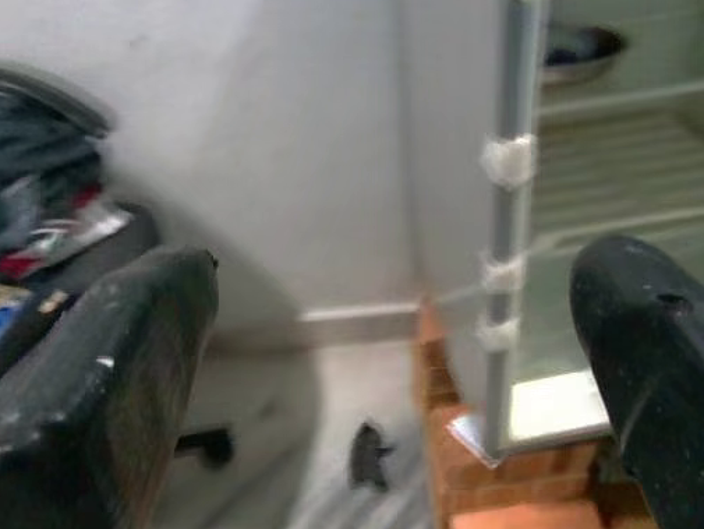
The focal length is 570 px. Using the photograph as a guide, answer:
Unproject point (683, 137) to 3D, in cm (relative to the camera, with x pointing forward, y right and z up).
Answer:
(80.1, 47.5, 18.2)

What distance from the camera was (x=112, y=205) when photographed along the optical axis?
78.8cm

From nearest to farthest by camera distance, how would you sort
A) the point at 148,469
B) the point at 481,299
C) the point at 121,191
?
1. the point at 148,469
2. the point at 481,299
3. the point at 121,191

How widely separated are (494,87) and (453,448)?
53.1cm

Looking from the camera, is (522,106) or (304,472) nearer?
(522,106)

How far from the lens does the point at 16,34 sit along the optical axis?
83.2 cm

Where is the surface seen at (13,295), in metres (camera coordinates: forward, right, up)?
(0.623, -0.372, -0.034)

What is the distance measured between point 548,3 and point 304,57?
1.760ft

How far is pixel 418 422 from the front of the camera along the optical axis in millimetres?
1046

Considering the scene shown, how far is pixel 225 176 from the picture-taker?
0.971 m

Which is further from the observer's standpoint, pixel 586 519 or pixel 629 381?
pixel 586 519

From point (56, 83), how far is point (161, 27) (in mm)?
193

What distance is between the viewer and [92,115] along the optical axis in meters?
0.791

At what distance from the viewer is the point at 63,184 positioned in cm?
72.9

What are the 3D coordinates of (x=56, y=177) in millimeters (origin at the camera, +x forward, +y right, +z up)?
(723, -379, 111)

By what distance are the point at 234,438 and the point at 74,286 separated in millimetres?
483

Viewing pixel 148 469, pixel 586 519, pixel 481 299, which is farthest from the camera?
pixel 586 519

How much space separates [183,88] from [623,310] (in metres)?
0.905

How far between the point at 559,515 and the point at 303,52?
2.584 feet

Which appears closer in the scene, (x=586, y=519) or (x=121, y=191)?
(x=586, y=519)

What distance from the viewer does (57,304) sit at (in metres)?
0.648

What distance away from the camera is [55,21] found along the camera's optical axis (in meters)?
0.824

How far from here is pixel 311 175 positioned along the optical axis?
38.30 inches
